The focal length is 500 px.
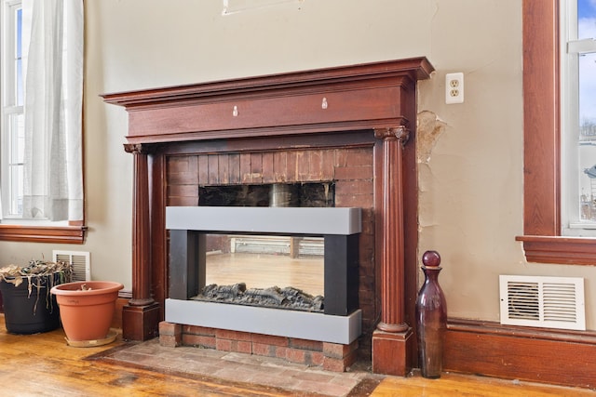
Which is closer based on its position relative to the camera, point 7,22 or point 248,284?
point 248,284

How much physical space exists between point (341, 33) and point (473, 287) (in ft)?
5.00

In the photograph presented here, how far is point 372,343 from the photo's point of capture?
8.46ft

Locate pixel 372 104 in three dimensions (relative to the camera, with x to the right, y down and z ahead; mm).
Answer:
(370, -464, 2490)

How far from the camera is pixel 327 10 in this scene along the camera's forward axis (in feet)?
9.23

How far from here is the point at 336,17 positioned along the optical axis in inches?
110

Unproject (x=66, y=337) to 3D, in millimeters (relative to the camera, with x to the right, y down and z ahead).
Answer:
(-1457, 874, 3178)

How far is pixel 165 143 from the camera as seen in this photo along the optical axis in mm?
3174

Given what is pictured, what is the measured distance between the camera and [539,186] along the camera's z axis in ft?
7.77

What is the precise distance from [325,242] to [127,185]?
1572 mm

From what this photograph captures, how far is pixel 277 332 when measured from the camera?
2.68 meters

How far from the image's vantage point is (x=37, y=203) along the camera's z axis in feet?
11.7

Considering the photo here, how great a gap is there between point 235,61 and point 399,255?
1540mm

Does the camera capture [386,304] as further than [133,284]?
No

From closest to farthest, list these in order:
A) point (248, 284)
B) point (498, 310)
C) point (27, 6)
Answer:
point (498, 310) → point (248, 284) → point (27, 6)

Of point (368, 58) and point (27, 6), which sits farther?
point (27, 6)

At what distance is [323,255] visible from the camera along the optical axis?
8.77 ft

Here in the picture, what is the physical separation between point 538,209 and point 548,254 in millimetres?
211

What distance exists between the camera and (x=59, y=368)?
2.60m

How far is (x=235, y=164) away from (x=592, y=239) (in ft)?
6.22

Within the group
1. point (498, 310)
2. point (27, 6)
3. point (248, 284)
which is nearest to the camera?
point (498, 310)

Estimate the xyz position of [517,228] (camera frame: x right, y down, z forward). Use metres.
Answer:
(1.05, 0.14, 2.41)

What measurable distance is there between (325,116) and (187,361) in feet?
4.87
